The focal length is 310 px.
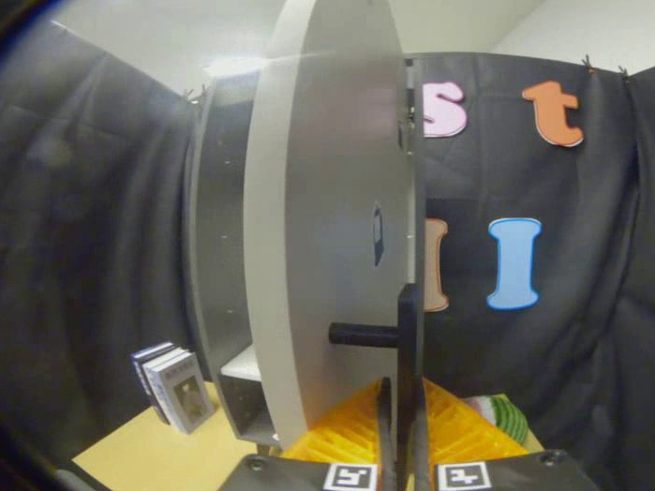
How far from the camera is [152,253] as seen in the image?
42.87 inches

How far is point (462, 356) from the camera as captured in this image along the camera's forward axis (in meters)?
0.767

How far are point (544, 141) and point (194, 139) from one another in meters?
1.307

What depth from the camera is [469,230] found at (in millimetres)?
739

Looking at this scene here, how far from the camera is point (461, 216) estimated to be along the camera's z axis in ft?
2.451

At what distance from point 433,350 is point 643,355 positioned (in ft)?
2.057

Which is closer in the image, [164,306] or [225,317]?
[225,317]

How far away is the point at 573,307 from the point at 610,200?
35.5cm

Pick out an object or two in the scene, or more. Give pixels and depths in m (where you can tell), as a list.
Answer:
- cabinet (218, 283): 0.554 m
- black door handle (407, 350)
- tan tabletop (158, 467)

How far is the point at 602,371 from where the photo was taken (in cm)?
55.5

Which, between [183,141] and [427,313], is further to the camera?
[183,141]

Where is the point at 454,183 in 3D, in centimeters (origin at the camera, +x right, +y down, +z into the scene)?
(33.0, -19.5, 74.9)

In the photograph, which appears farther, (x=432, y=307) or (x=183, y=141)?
(x=183, y=141)

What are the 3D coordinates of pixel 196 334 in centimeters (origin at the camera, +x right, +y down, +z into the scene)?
(-57.8, 41.2, 117.2)

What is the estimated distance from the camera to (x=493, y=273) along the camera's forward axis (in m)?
0.716

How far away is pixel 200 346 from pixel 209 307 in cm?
81.4

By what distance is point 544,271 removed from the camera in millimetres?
652

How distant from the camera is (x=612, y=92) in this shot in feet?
1.586
